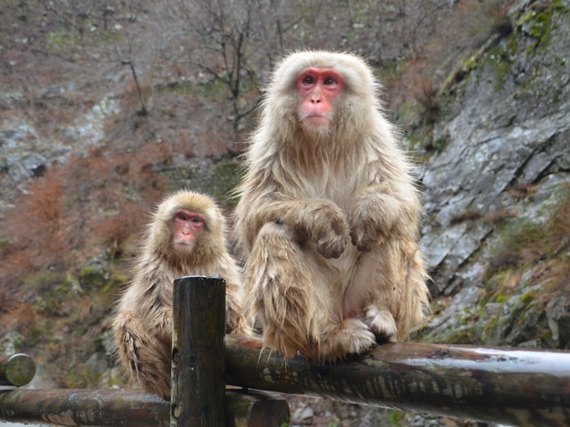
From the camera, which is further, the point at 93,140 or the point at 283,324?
the point at 93,140

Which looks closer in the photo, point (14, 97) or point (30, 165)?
point (30, 165)

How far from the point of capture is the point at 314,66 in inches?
104

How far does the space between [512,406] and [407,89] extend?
9961mm

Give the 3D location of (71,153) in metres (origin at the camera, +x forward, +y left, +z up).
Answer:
(13.67, 5.25, 1.48)

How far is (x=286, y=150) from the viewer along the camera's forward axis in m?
2.70

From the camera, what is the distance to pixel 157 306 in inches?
133

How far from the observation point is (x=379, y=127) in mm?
2807

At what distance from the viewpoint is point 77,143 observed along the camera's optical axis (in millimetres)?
14139

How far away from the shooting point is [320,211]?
2.36m

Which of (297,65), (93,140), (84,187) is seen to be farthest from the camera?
(93,140)

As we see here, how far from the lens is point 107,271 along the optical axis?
31.5 ft

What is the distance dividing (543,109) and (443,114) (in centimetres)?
182

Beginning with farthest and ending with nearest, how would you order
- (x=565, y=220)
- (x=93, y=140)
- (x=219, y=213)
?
(x=93, y=140), (x=565, y=220), (x=219, y=213)

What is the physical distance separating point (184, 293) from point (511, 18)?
8467 millimetres

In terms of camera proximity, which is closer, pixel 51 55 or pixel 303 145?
pixel 303 145

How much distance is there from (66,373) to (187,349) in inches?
284

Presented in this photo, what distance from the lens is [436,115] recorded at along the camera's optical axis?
935 cm

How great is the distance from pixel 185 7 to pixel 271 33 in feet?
7.69

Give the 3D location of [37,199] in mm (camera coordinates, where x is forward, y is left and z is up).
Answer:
(11710, 5220, 292)

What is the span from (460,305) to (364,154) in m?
4.61

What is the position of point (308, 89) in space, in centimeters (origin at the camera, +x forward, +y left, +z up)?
(264, -11, 58)

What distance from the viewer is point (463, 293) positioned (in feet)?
22.7
